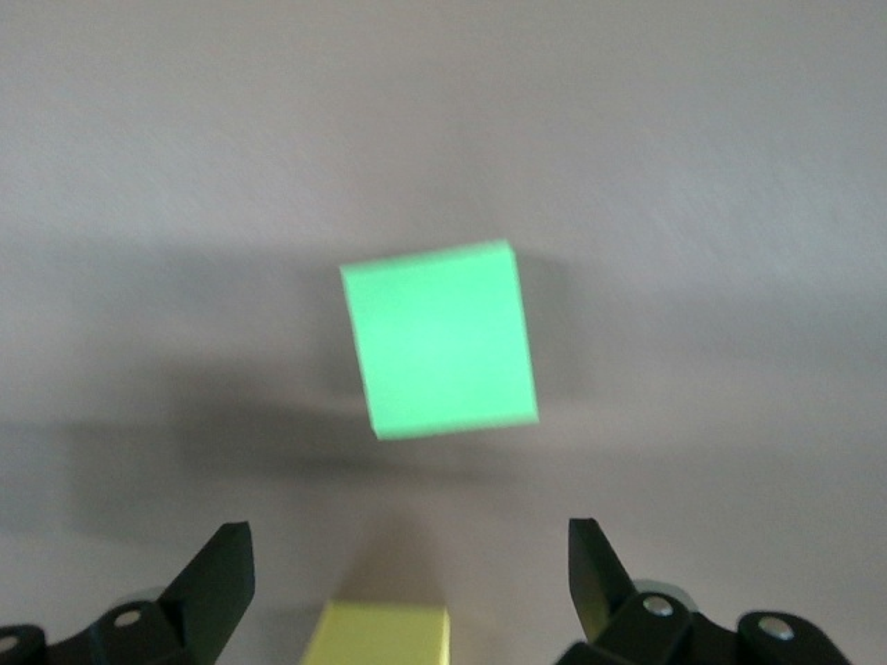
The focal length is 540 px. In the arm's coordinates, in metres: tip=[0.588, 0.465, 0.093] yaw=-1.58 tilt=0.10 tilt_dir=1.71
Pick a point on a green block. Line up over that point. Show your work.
Green block: at (438, 326)
Where the gripper would land: (442, 434)
Gap right in the image: about 0.005 m
Gap up in the image: about 0.059 m
Image right, in the arm's axes = (cos(yaw), sin(yaw)) = (cos(-1.58), sin(-1.58)) = (-0.009, -1.000)
Image up, in the arm's axes = (-sin(yaw), cos(yaw)) = (1.000, -0.009)
Move = gap right * image right + gap up * image up = 0.005 * (-0.009, -1.000) + 0.059 * (1.000, -0.009) = (0.059, -0.006) m
New position = tip + move = (0.588, 0.465) + (0.059, -0.006) = (0.647, 0.459) m
Distance to move = sqrt(0.059^2 + (-0.006)^2) = 0.059 m
Lined up before moving (within 0.02 m)? 0.059 >= 0.02, so no
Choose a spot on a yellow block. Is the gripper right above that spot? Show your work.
Yellow block: at (410, 626)
Where the gripper would land: (442, 434)
Gap right in the image: about -0.016 m
Gap up in the image: about -0.095 m
Image right, in the arm's axes = (cos(yaw), sin(yaw)) = (cos(-1.58), sin(-1.58)) = (-0.009, -1.000)
Image up, in the arm's axes = (-sin(yaw), cos(yaw)) = (1.000, -0.009)
Move = gap right * image right + gap up * image up = -0.016 * (-0.009, -1.000) + (-0.095) * (1.000, -0.009) = (-0.095, 0.017) m
New position = tip + move = (0.588, 0.465) + (-0.095, 0.017) = (0.493, 0.482) m
Distance to move = sqrt((-0.095)^2 + 0.017^2) = 0.097 m
Lined up (within 0.02 m)? 0.097 >= 0.02, so no
